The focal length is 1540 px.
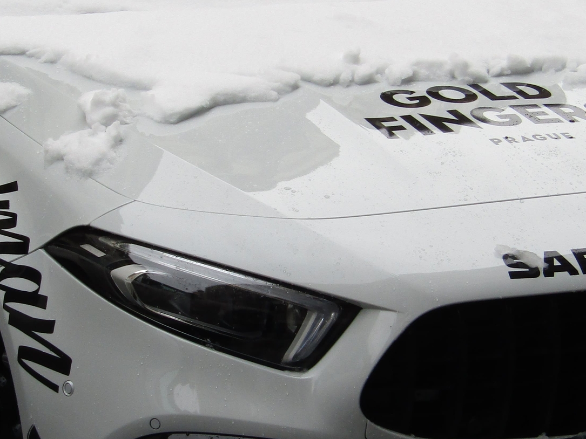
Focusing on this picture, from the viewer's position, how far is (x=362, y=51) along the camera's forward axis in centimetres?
316

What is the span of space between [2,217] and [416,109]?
2.62ft

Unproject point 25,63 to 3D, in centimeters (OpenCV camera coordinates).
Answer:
(-53, -31, 303)

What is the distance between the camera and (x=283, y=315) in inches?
95.0

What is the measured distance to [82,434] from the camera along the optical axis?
2.47m

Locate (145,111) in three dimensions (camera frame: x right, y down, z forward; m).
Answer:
(-0.27, -0.20, 2.79)

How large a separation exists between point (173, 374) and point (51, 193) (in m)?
0.44

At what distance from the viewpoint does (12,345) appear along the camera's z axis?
8.56ft

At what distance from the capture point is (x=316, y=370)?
2376 mm

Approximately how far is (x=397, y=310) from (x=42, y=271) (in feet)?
2.03

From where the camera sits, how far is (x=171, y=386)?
2408 millimetres

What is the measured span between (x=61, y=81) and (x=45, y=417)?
0.71 m

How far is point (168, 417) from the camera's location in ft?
7.88

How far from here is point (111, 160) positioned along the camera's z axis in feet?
8.72

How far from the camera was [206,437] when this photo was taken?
240 centimetres

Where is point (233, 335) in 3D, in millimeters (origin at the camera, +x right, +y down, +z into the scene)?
(-94, 181, 2414)

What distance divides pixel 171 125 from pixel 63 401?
0.56m

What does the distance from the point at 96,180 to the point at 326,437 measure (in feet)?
2.00
